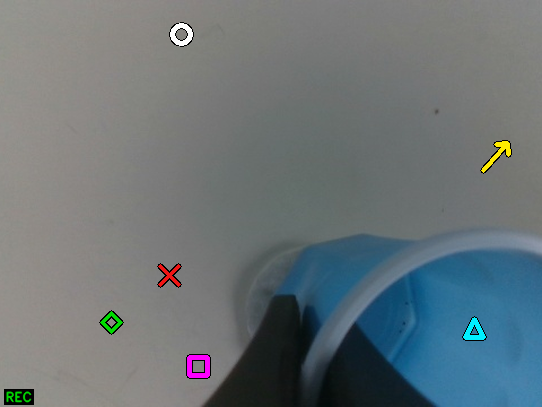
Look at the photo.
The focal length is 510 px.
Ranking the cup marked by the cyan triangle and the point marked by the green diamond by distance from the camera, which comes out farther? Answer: The point marked by the green diamond.
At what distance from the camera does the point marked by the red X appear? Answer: 326 millimeters.
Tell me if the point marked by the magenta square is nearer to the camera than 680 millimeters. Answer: Yes.
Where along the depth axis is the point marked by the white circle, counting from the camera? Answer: 341 millimeters.
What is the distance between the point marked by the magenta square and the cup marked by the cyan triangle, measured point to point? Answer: 208 millimeters.
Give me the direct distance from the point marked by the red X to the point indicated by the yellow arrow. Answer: 239 millimeters.
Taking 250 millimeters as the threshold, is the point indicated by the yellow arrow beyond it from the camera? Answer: Yes.
